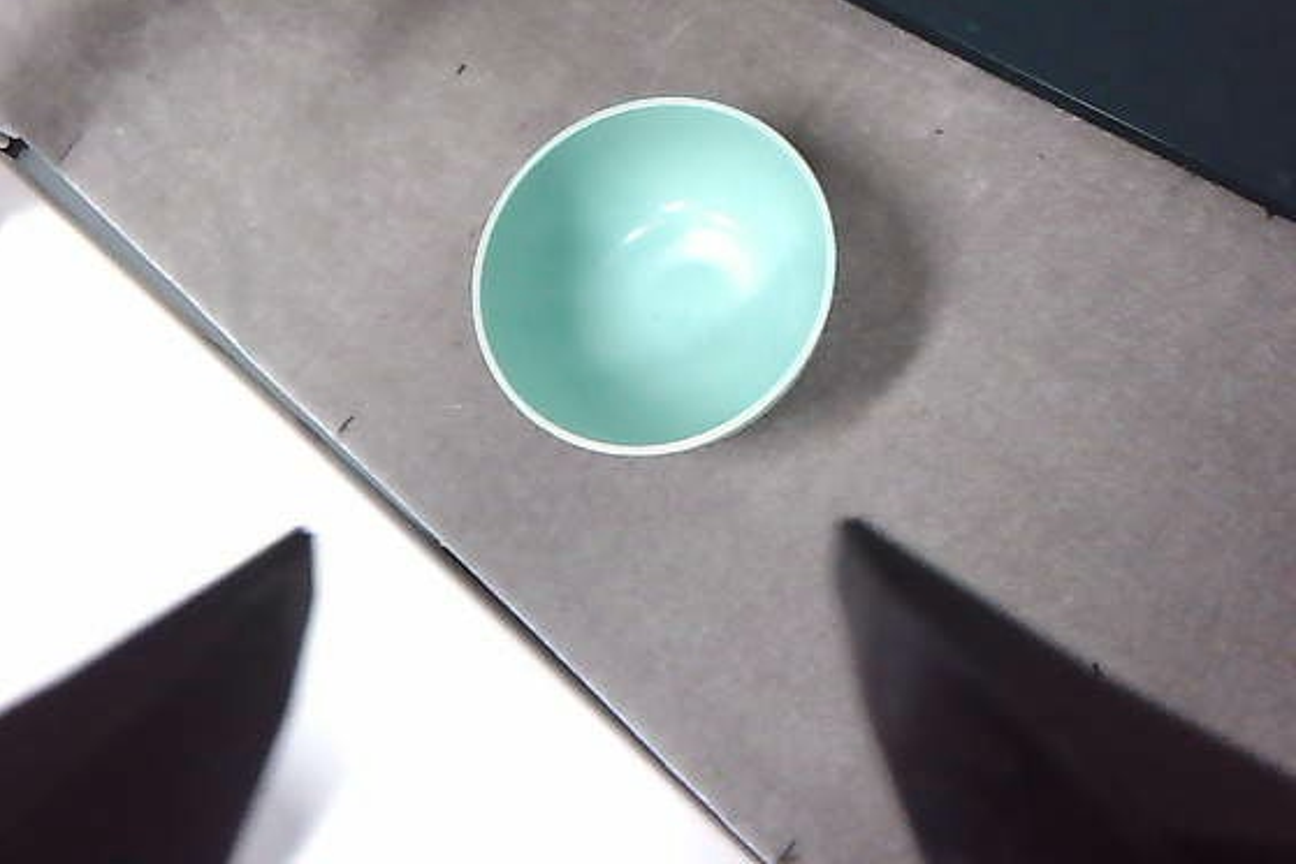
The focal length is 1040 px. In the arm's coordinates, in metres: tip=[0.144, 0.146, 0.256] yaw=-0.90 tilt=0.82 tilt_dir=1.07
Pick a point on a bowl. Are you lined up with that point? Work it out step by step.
Bowl: pixel (654, 274)
Where the gripper would land, going straight down: (856, 656)
Gap right in the picture ≈ -0.060 m
Gap up in the picture ≈ 0.135 m
Picture right, in the arm's axes = (cos(yaw), sin(yaw)) = (cos(-0.90), sin(-0.90)) = (0.622, -0.783)
Picture up, in the arm's axes = (-sin(yaw), cos(yaw)) = (0.783, 0.622)
Move = gap right × picture right + gap up × picture up = -0.060 × (0.622, -0.783) + 0.135 × (0.783, 0.622) = (0.068, 0.131) m
Goal = tip + move = (0.144, 0.146) + (0.068, 0.131) = (0.212, 0.277) m
Length of the move = √(0.068² + 0.131²) = 0.148 m
Lined up (within 0.02 m)? 0.148 ≥ 0.02, so no
